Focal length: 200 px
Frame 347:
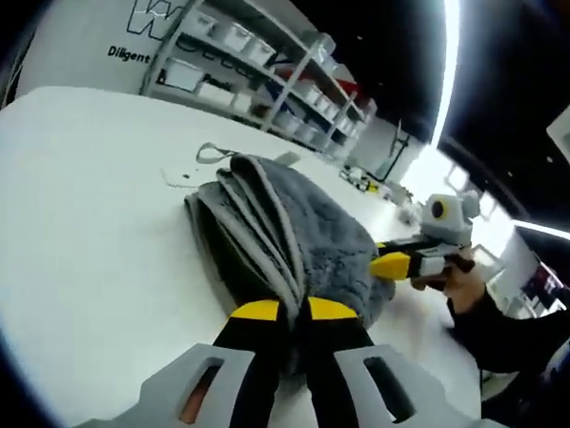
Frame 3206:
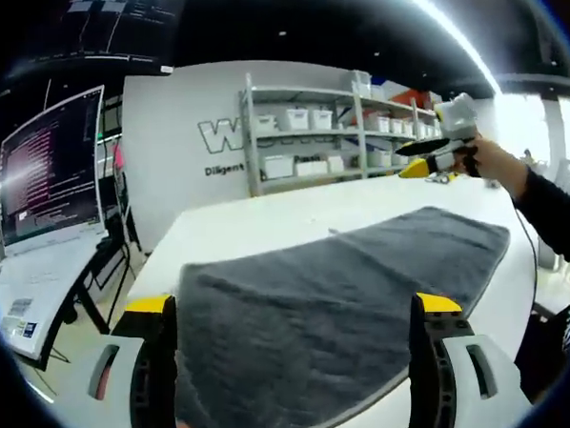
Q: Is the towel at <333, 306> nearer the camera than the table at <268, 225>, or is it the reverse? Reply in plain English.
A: the towel
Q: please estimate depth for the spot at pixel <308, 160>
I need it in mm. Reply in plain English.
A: 3058 millimetres, roughly.
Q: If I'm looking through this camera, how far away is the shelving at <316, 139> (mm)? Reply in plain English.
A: Maybe 3033 millimetres.
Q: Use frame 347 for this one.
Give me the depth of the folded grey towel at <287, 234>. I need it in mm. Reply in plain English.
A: 124 millimetres or so.
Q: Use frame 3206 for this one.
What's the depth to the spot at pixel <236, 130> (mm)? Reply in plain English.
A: About 2602 millimetres.
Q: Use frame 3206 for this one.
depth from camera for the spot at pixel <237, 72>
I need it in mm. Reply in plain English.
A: 2409 millimetres.
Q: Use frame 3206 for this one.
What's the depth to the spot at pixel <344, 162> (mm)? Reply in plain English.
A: The camera is 3238 millimetres from the spot at pixel <344, 162>.
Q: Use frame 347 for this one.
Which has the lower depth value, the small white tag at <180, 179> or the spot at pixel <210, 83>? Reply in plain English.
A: Should be the small white tag at <180, 179>.
